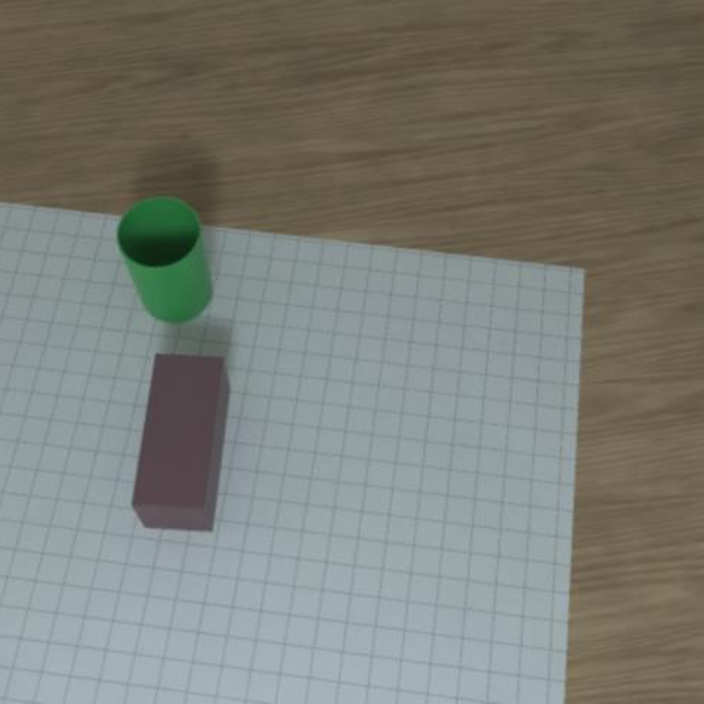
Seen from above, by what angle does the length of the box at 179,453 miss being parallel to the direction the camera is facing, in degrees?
4

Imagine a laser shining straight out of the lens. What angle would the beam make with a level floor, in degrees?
64

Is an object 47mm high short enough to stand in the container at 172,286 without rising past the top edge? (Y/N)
Y

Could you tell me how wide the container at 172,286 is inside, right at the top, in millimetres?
59

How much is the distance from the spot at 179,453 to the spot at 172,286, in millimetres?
129

